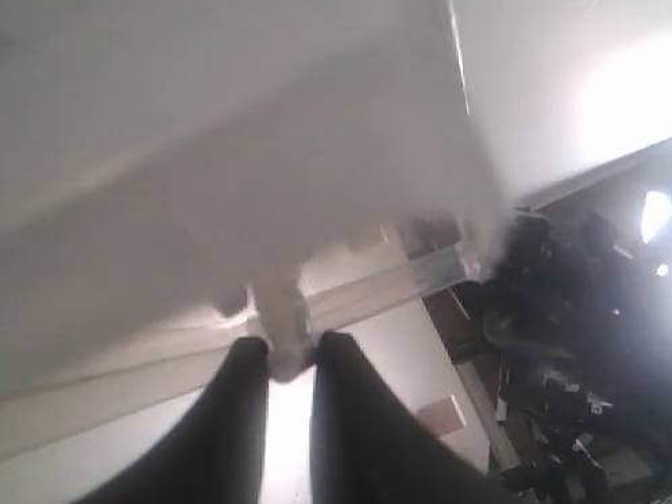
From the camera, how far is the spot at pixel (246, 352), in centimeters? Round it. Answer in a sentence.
It's 11 centimeters away.

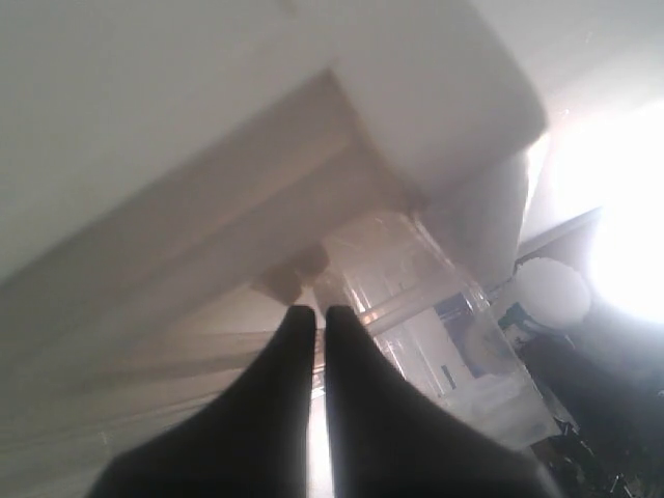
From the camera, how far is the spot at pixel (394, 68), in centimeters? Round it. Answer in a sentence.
It's 6 centimeters away.

